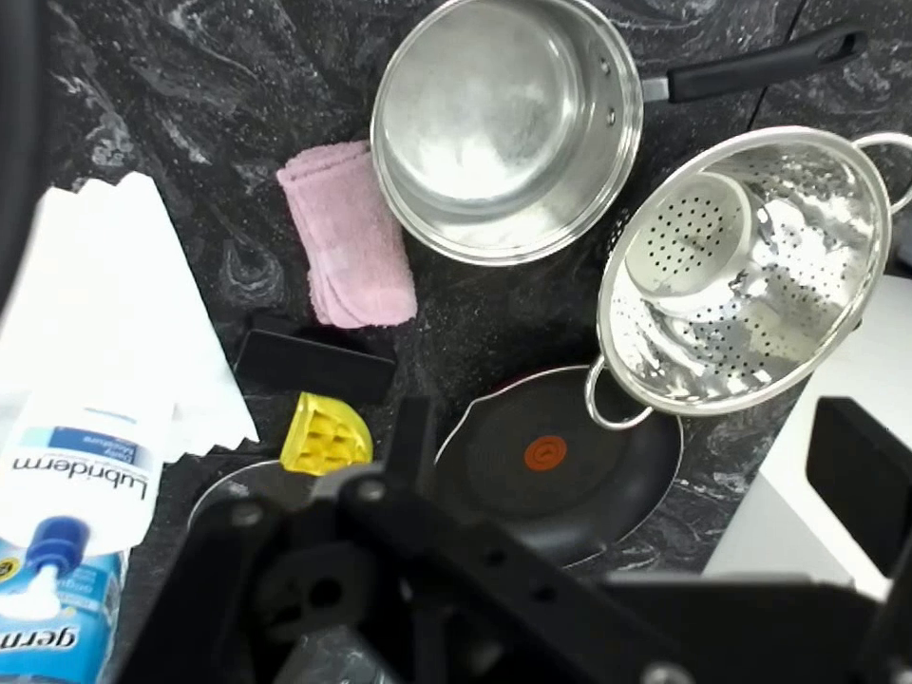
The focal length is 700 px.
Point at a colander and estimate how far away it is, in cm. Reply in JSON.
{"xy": [811, 256], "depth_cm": 54.7}
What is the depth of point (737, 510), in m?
0.875
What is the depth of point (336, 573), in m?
0.113
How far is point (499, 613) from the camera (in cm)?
8.2
